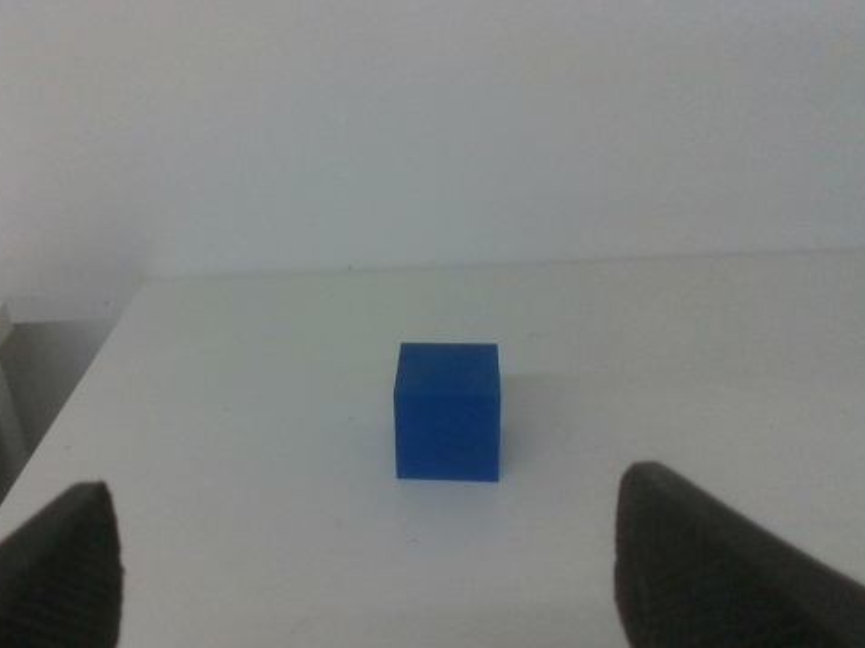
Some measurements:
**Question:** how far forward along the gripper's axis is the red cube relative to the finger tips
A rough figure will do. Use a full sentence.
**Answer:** I can't answer that: there isn't a red cube in the photo.

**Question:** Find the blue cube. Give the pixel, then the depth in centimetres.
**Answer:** x=448, y=412, 39 cm

